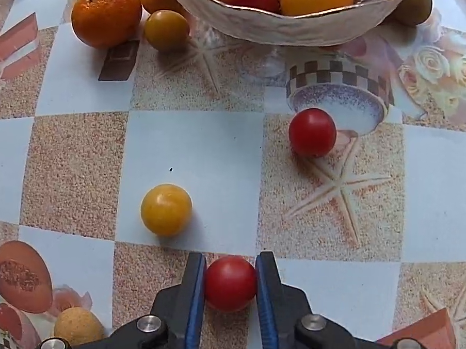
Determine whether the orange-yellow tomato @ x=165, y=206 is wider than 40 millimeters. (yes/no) No
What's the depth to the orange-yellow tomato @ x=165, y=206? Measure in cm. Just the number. 12.2
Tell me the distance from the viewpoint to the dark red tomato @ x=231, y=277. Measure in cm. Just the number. 11.3
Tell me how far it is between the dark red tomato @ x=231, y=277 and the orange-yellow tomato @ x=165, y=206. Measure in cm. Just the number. 3.7
